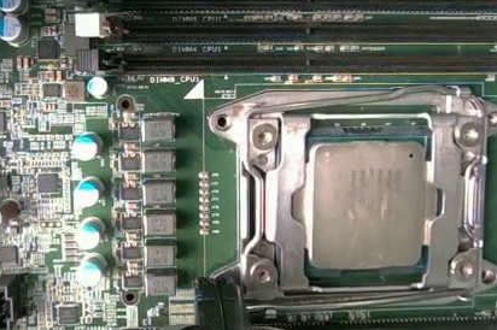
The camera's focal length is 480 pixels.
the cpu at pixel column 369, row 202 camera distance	16 centimetres.
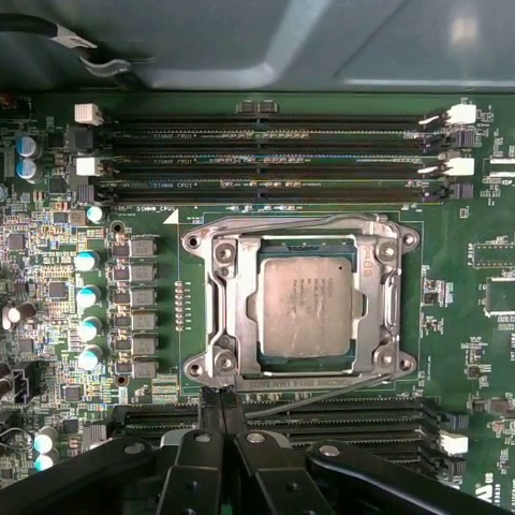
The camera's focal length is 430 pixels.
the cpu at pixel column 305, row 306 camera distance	18 centimetres.
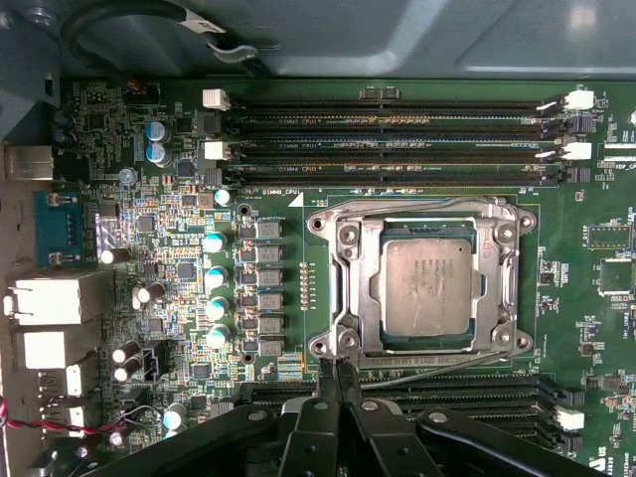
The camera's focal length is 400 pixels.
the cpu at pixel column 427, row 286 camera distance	17 centimetres.
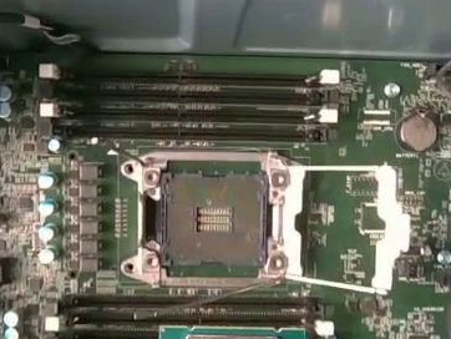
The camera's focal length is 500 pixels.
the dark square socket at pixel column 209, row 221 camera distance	28 centimetres.
